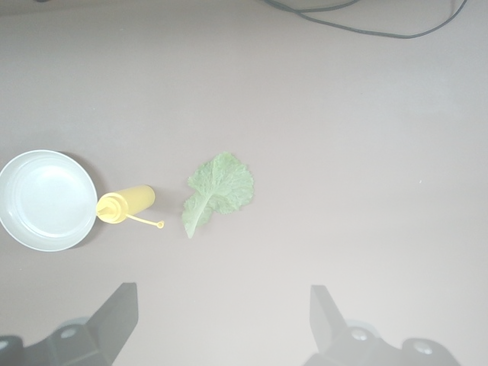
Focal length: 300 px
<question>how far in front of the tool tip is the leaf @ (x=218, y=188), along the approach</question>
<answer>40.0cm in the pointing direction.</answer>
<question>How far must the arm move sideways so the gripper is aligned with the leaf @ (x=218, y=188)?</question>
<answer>3.8cm to the left.</answer>
